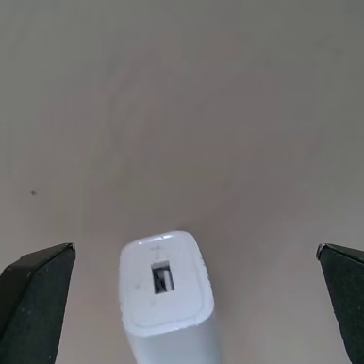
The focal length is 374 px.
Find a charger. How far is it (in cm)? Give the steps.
Position in the image: (175, 333)
Edge pixels: (130, 344), (215, 327)
Apparent size = sqrt((215 - 130)^2 + (344 - 327)^2) = 87 px
True size ≈ 2.2 cm
Distance = focal length * true size / apparent size = 374 * 2.2 / 87 = 9.5 cm
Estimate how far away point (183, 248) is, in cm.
10.7
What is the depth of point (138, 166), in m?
0.109
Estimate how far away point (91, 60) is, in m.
0.092
